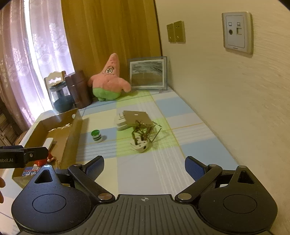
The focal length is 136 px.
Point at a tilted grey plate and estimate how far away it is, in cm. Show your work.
Position in the image: (138, 116)
Edge pixels: (125, 118), (150, 118)
Apparent span = 150 - 125 = 25 px
Actual span ~ 8.9 cm
Depth = focal length * actual span / apparent span = 136 * 8.9 / 25 = 48.4 cm
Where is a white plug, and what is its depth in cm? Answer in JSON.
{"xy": [140, 145], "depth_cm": 36.0}
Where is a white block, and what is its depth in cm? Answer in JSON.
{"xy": [121, 124], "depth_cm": 45.2}
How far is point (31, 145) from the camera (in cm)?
38.8
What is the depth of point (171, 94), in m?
0.631
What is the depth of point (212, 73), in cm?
31.5
